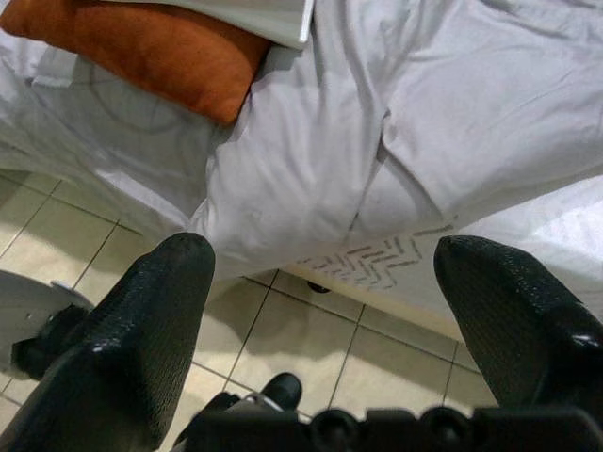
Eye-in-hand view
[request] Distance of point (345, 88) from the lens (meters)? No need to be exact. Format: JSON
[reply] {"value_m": 0.33}
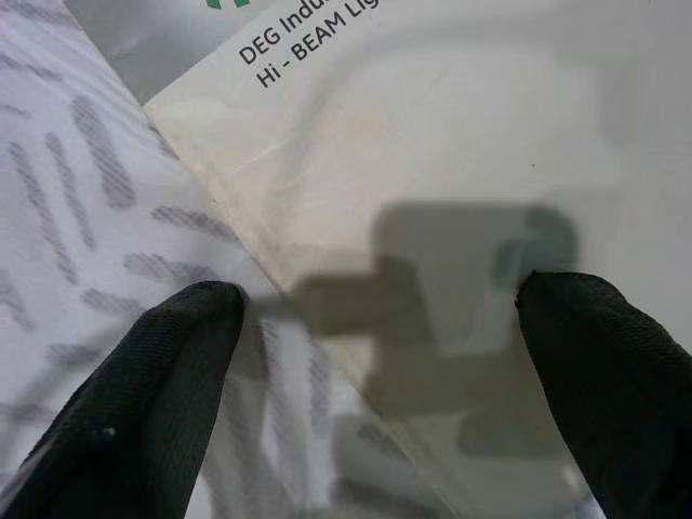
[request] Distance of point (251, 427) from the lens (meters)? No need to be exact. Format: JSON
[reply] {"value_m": 0.10}
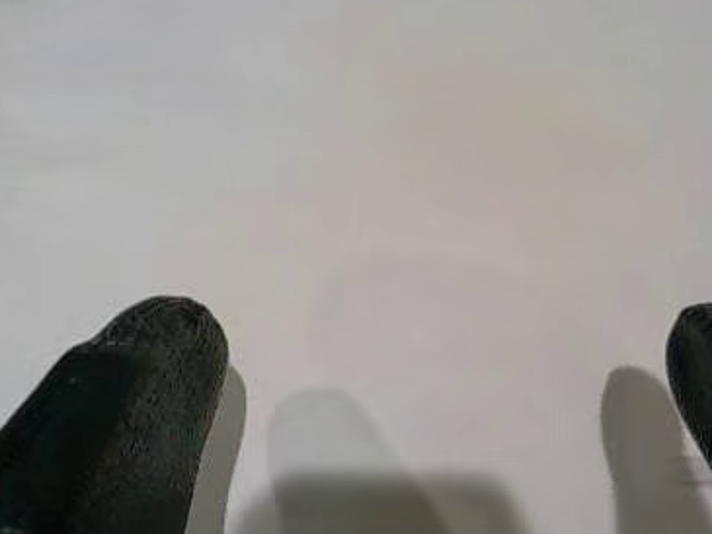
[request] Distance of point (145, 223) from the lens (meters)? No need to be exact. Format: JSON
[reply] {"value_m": 0.14}
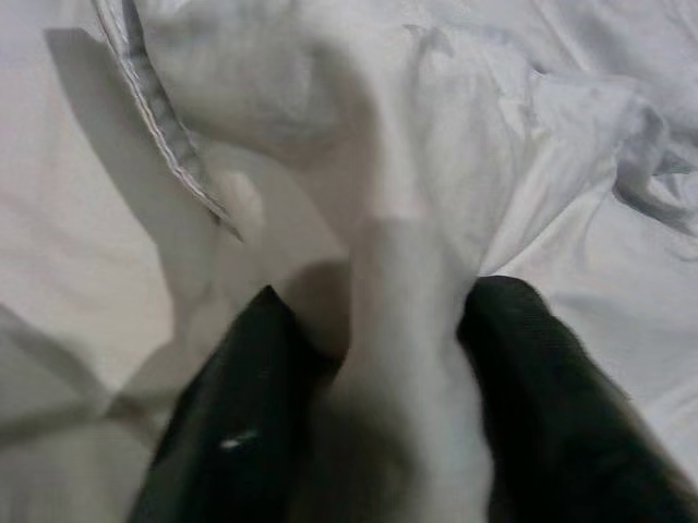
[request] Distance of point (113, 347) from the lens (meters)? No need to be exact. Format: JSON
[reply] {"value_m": 0.10}
